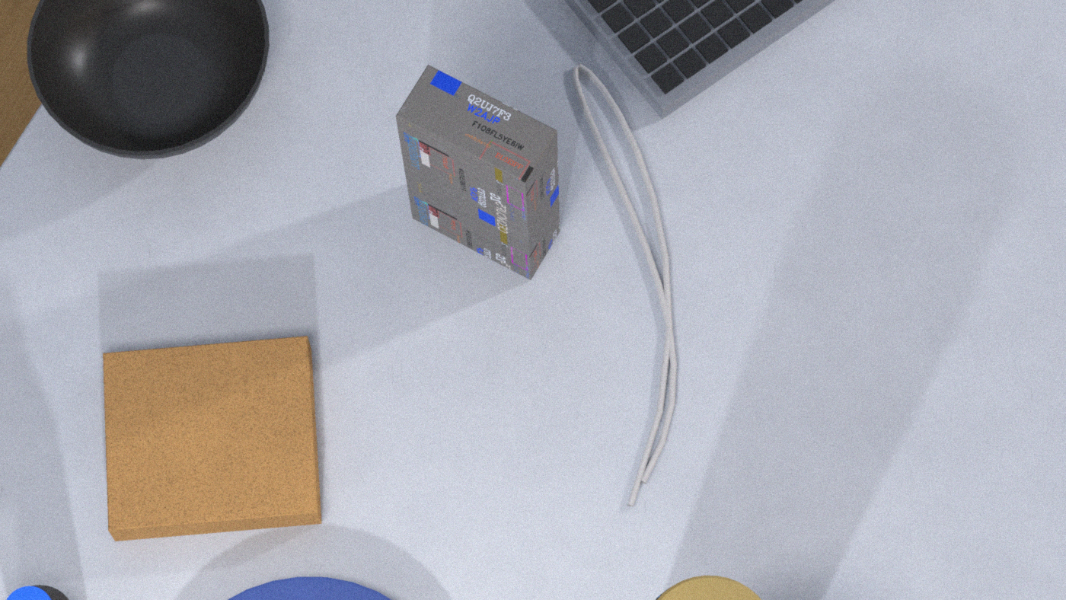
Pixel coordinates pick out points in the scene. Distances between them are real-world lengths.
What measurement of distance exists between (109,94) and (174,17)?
0.071 m

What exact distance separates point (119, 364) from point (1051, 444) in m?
0.612

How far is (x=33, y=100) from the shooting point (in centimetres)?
270.5

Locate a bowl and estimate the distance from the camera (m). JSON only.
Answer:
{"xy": [147, 70], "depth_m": 1.891}

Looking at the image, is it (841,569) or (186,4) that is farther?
(186,4)

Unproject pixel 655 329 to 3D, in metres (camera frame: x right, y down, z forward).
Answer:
(0.081, 0.020, 1.823)

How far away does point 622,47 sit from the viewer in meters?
1.879

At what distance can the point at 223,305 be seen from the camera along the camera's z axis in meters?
1.835

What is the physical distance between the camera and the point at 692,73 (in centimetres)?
186.8

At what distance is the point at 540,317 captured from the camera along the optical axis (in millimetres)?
1828

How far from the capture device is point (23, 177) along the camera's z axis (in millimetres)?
1869

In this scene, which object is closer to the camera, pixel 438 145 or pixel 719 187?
pixel 438 145

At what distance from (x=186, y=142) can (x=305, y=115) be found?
8.5 centimetres

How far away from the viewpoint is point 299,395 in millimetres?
1782

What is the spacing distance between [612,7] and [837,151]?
0.184 metres

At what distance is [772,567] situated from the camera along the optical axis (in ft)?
5.796

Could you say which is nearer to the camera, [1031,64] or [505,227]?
[505,227]

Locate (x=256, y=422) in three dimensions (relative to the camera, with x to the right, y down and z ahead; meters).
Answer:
(-0.179, 0.080, 1.777)
